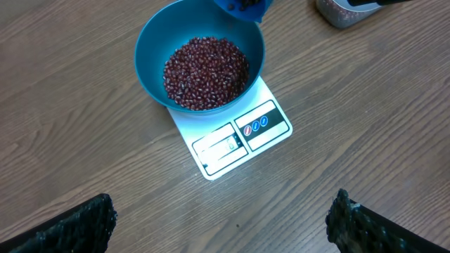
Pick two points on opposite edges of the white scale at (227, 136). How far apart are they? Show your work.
Real size ≈ 15.2 cm
Opposite edges: (188, 146), (276, 99)
Apparent size = √((276 − 188)² + (146 − 99)²) = 100 px
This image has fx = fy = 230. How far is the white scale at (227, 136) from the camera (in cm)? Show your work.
Depth = focal length × real size ÷ apparent size = 230 × 15.2 ÷ 100 = 35.0 cm
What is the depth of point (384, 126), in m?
0.353
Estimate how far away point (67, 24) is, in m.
0.437
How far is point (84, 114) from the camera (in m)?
0.385
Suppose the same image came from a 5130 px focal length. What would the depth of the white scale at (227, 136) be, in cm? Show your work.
Depth = focal length × real size ÷ apparent size = 5130 × 15.2 ÷ 100 = 779.8 cm
